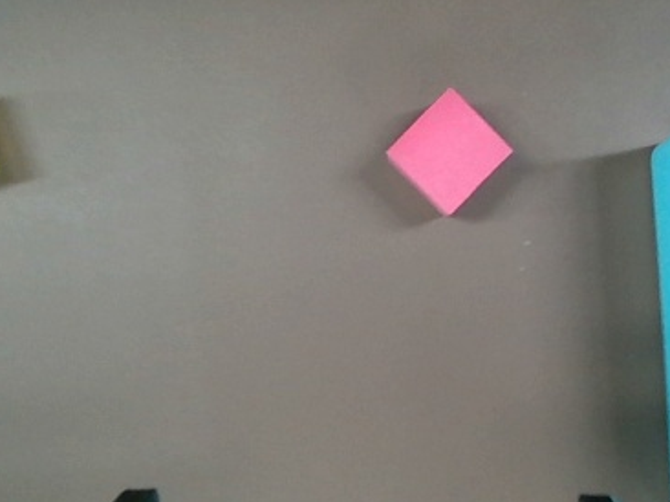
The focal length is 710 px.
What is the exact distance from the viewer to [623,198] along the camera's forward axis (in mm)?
501

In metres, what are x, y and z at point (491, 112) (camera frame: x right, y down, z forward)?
(0.115, -0.101, 0.509)

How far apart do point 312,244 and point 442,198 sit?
11.3cm

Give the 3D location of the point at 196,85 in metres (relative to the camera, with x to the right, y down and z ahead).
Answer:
(-0.099, -0.121, 0.531)

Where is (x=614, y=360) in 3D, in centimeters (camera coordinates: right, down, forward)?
(20.8, 8.1, 50.7)

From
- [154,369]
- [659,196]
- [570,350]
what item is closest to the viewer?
[659,196]

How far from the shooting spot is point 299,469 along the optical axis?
0.536 meters

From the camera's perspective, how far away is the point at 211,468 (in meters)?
0.543

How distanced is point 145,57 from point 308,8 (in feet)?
0.407

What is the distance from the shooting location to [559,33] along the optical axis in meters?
0.501

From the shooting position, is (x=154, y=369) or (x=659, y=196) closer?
(x=659, y=196)

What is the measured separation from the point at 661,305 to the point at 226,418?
1.100 ft

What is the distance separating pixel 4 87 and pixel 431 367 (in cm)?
37.4

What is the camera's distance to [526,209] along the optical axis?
0.509 m

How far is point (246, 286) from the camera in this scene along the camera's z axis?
0.534 m

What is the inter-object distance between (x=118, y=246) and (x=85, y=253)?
0.082 ft

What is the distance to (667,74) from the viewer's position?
0.493 m

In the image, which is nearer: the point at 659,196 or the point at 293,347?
the point at 659,196

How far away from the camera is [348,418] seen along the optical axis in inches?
20.87

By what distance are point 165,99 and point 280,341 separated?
0.642ft

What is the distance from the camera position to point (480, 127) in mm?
455

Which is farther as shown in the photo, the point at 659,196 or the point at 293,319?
the point at 293,319

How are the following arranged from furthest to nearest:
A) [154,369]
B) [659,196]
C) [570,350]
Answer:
[154,369] > [570,350] > [659,196]
